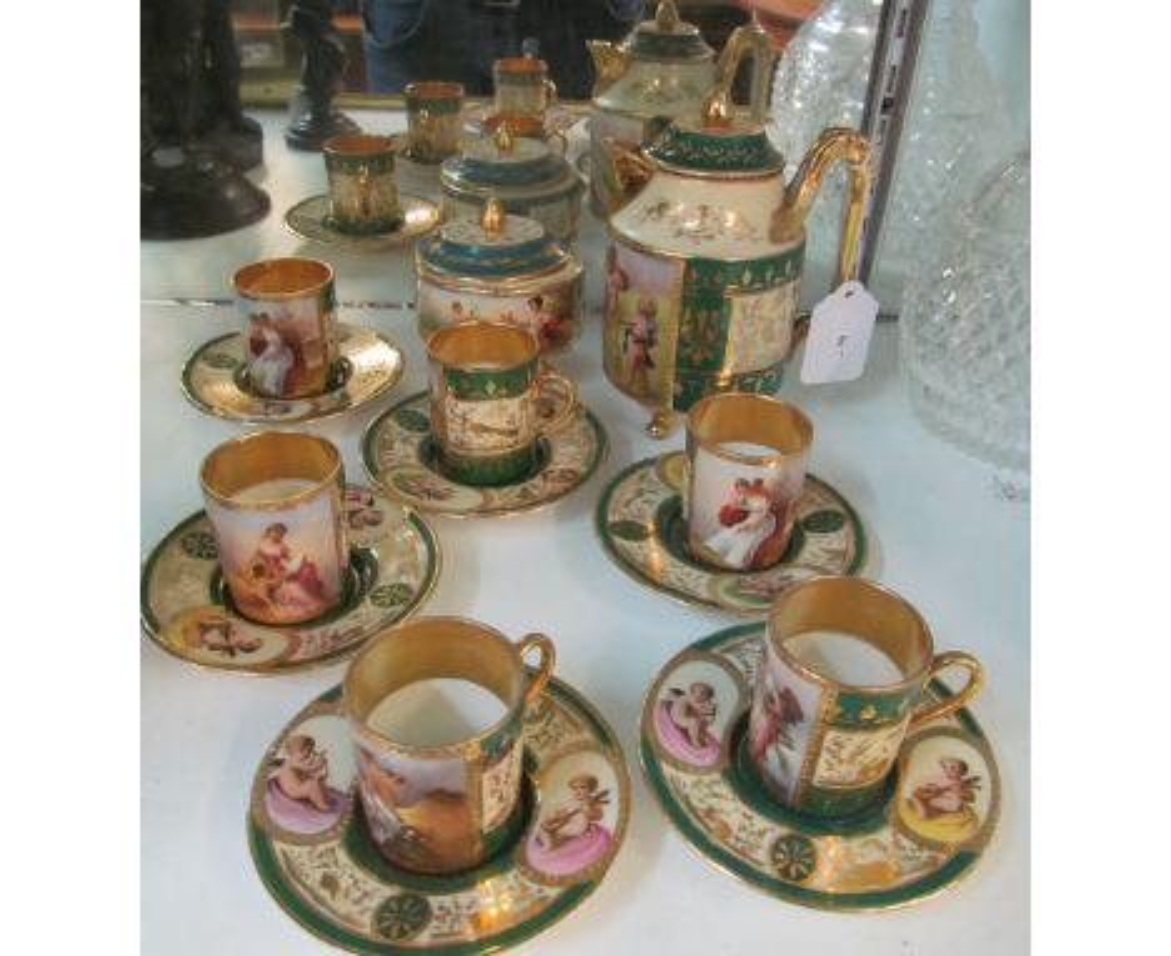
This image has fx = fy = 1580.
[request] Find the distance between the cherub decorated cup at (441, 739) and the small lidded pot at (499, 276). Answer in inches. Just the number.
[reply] 10.4
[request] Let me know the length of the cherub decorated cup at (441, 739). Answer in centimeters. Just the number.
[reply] 8.1
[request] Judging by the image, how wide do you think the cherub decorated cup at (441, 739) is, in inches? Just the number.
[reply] 2.2
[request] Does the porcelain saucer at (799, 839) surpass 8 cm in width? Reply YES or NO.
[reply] YES
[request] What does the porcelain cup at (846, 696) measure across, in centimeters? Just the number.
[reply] 6.7
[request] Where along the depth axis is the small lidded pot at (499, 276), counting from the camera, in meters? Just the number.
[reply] 0.718
